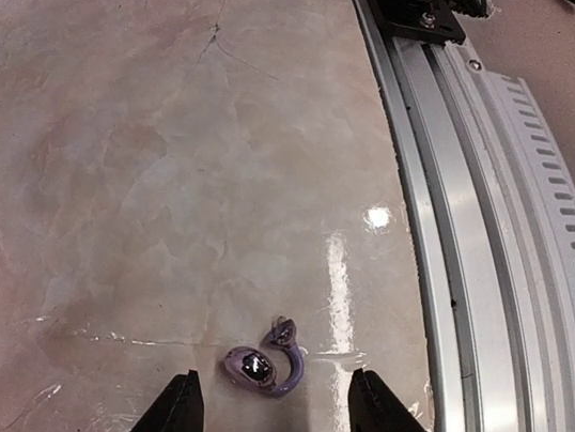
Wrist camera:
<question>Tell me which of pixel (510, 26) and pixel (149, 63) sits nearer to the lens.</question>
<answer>Measured from the camera, the closer of pixel (510, 26) and pixel (149, 63) is pixel (149, 63).</answer>
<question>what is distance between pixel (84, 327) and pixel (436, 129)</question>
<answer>The Euclidean distance from pixel (84, 327) to pixel (436, 129) measures 19.7cm.</answer>
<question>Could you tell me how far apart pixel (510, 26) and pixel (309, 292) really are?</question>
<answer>In the real scene, pixel (510, 26) and pixel (309, 292) are separated by 31.7cm, point to point.</answer>
